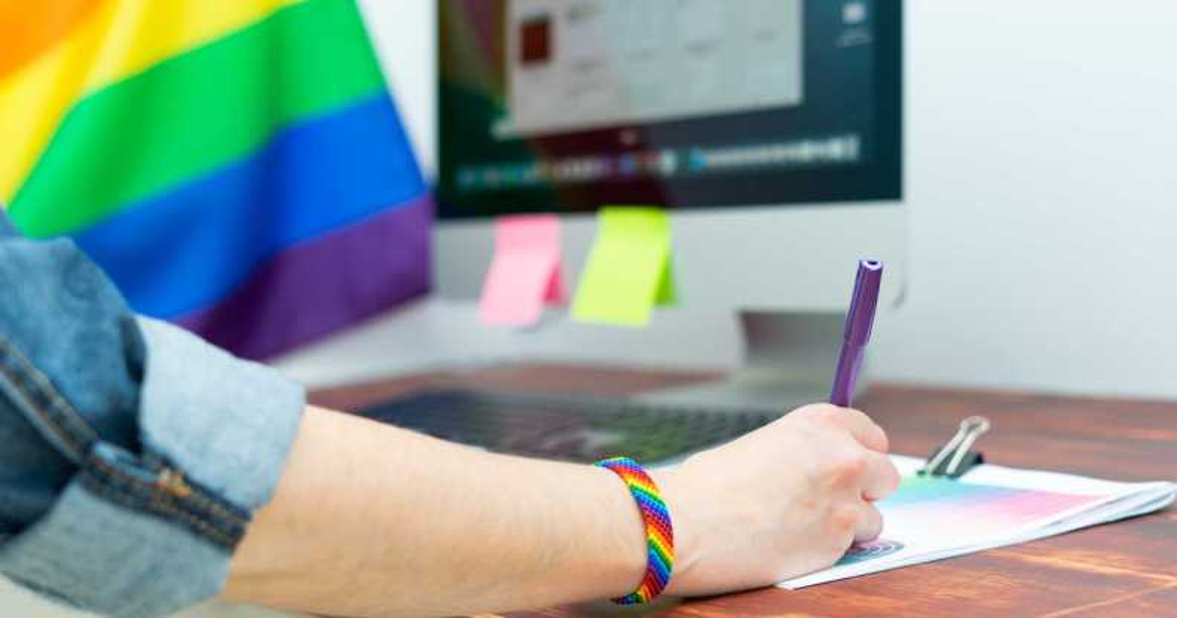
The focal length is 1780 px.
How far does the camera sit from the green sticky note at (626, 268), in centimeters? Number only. 113.9
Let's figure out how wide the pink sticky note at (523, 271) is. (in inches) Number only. 2.0
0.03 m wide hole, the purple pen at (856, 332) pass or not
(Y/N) Y.
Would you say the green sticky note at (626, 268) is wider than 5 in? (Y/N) N.
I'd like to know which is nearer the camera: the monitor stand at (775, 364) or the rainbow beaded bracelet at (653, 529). rainbow beaded bracelet
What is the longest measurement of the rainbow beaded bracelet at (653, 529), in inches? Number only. 2.2
